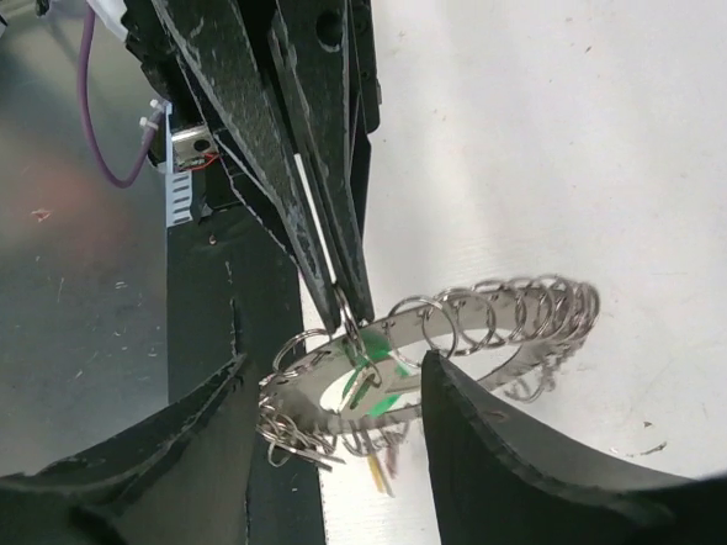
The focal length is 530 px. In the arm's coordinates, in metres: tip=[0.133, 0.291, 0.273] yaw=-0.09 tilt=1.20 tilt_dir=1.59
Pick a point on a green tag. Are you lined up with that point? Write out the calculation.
Green tag: at (377, 338)
Spot straight below the gripper: (362, 378)
Error right in the image: about 0.008 m
Error up in the image: about 0.011 m
Image right, in the arm's axes = (cos(yaw), sin(yaw)) = (cos(-0.09), sin(-0.09)) = (0.996, -0.090)
Image up, in the arm's axes = (-sin(yaw), cos(yaw)) = (0.090, 0.996)
Move = error right * image right + error up * image up = 0.008 * (0.996, -0.090) + 0.011 * (0.090, 0.996) = (0.009, 0.010) m
New position = tip + move = (0.133, 0.291) + (0.009, 0.010) = (0.142, 0.301) m
Distance to move = sqrt(0.009^2 + 0.010^2) = 0.013 m
Lined up (within 0.02 m)? 0.013 < 0.02, so yes
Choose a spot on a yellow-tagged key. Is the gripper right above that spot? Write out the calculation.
Yellow-tagged key: at (381, 471)
Spot straight below the gripper: (362, 378)
Error right in the image: about -0.043 m (measured parallel to the ground, though from here the point appears right of the landing spot)
Error up in the image: about -0.030 m
Image right, in the arm's axes = (cos(yaw), sin(yaw)) = (cos(-0.09), sin(-0.09)) = (0.996, -0.090)
Image up, in the arm's axes = (-sin(yaw), cos(yaw)) = (0.090, 0.996)
Move = error right * image right + error up * image up = -0.043 * (0.996, -0.090) + (-0.030) * (0.090, 0.996) = (-0.046, -0.026) m
New position = tip + move = (0.133, 0.291) + (-0.046, -0.026) = (0.087, 0.265) m
Distance to move = sqrt((-0.046)^2 + (-0.026)^2) = 0.053 m
Lined up (within 0.02 m)? 0.053 >= 0.02, so no
